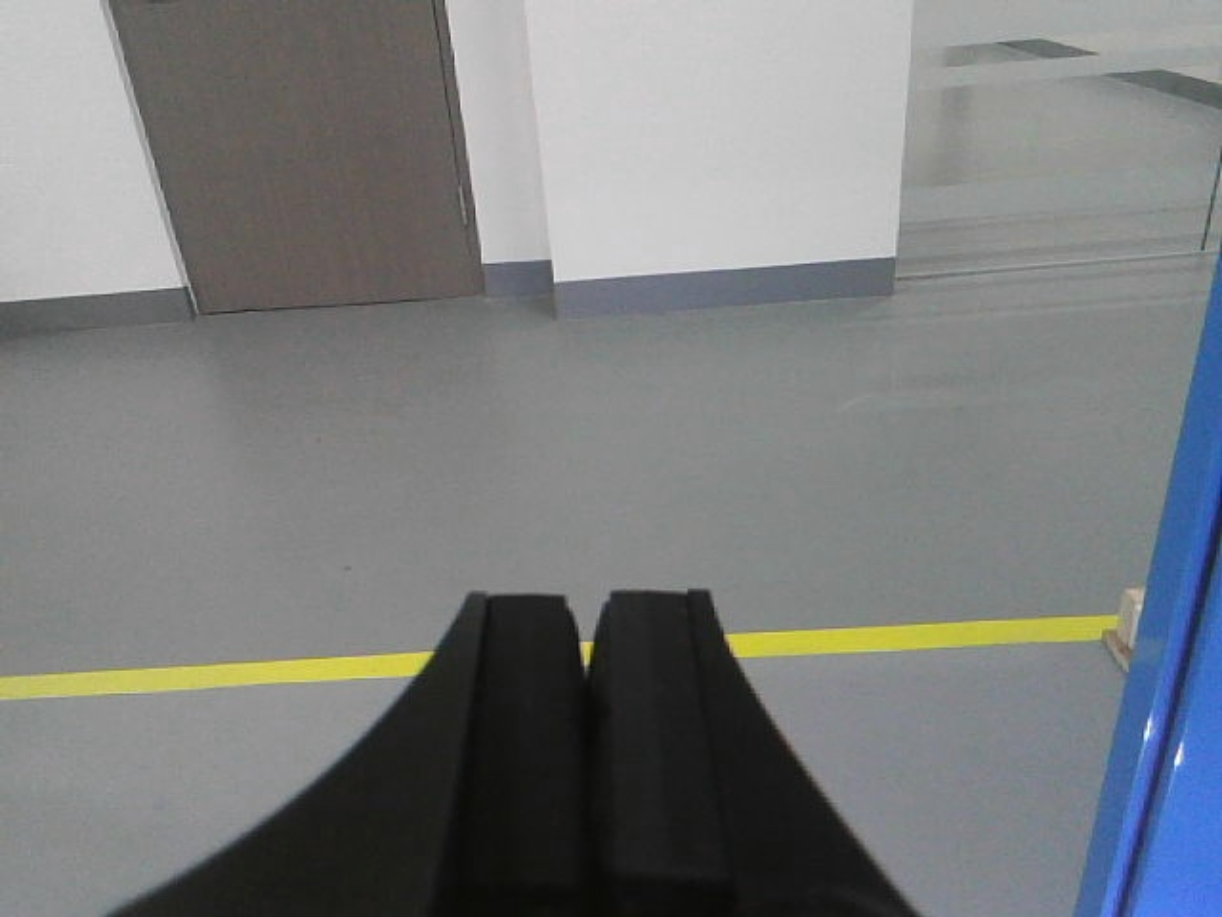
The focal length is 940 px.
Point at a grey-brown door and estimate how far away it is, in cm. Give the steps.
Position in the image: (308, 155)
Endpoints: (153, 159), (462, 136)
Size in the image = √((462 − 153)² + (159 − 136)²) = 310 px
Actual size ≈ 89.4 cm
Distance = focal length × actual size / size in the image = 940 × 89.4 / 310 = 271.1 cm
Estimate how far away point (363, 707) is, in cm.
136.0
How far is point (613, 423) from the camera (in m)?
2.072
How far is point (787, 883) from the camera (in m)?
0.072
